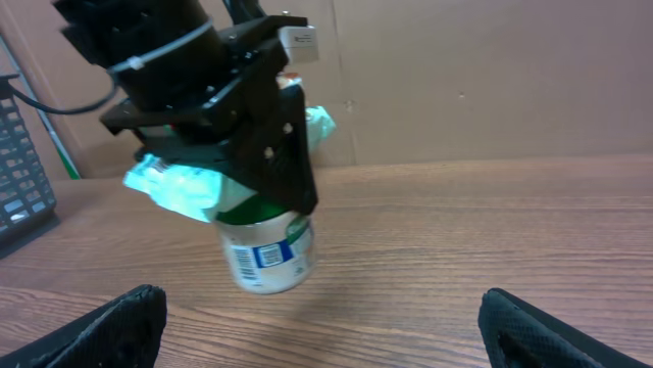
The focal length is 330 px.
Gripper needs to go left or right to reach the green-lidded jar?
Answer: left
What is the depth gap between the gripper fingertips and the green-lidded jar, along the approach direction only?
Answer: approx. 9.8 cm
